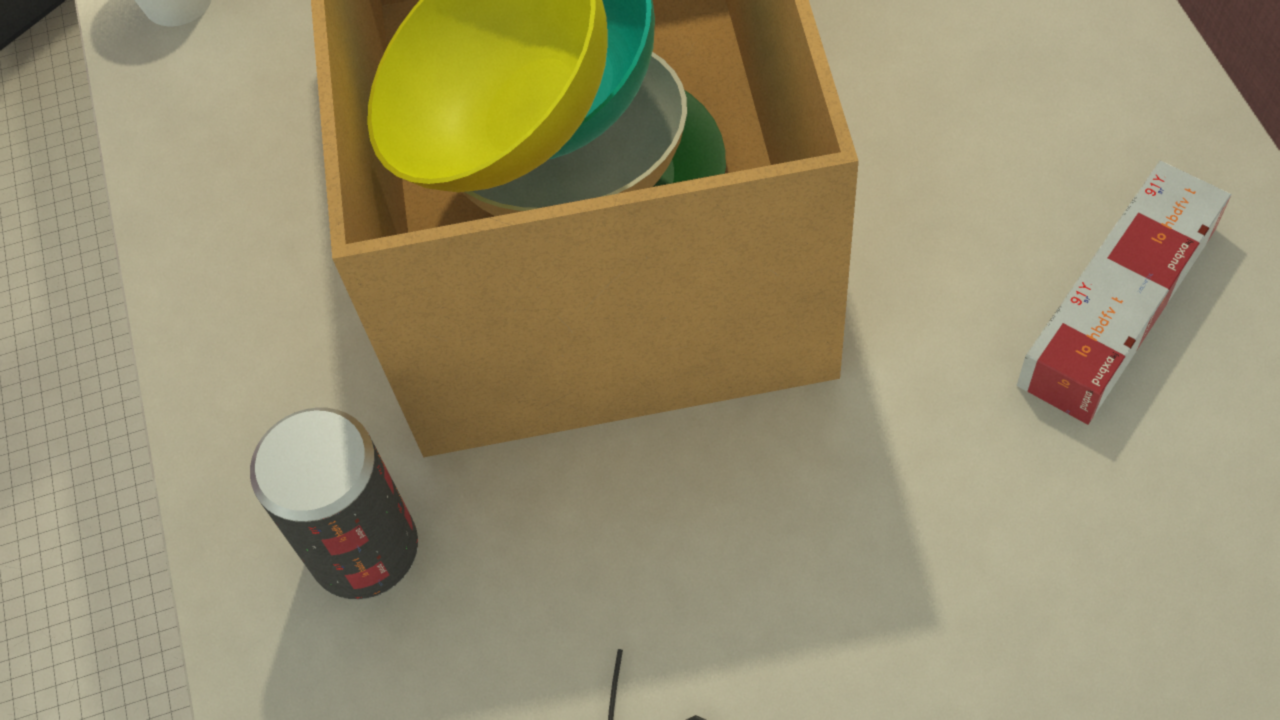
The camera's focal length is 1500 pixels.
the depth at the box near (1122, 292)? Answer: 890 millimeters
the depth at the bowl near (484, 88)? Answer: 885 millimeters
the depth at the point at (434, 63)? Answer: 884 millimeters
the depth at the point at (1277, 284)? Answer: 929 millimeters
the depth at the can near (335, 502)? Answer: 768 millimeters
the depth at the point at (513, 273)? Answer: 761 millimeters
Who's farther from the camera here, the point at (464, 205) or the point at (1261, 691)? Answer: the point at (464, 205)
